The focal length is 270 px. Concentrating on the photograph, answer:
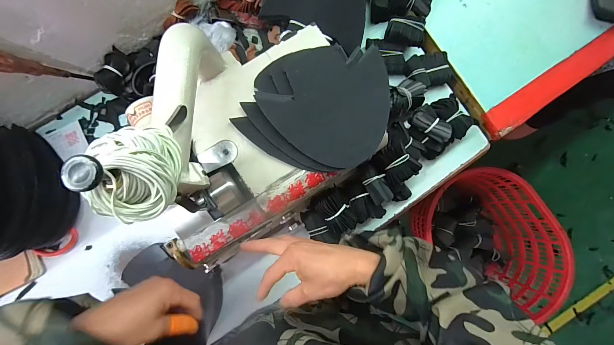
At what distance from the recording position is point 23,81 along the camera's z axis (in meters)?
0.45

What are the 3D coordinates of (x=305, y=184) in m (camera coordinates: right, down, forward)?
(-0.002, 0.018, 0.403)

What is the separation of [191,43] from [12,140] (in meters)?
0.34

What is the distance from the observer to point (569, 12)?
1.918 feet

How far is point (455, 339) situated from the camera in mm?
260

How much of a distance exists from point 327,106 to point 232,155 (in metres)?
0.16

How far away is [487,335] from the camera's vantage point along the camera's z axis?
27.7cm

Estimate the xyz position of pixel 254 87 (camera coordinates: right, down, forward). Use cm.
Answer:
(-7.7, -12.5, 40.1)

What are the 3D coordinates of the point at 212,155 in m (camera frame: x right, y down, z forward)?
(-0.137, -0.025, 0.396)

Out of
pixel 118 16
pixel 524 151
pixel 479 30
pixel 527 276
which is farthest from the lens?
pixel 524 151

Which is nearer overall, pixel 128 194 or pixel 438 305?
pixel 128 194

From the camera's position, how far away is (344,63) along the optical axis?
410mm

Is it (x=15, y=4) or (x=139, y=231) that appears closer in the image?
(x=15, y=4)

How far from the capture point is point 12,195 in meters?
0.39

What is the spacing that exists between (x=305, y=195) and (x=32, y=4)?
1.439 feet

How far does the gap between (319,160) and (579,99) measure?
991mm

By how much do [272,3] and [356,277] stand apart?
1.605 ft

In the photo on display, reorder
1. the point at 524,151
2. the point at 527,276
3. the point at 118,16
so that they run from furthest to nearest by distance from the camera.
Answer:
the point at 524,151, the point at 527,276, the point at 118,16

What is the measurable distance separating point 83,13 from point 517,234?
5.196 feet

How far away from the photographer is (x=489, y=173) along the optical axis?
1146 mm

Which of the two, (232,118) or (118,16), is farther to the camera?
(118,16)

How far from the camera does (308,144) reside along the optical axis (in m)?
0.40

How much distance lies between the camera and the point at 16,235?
407 millimetres
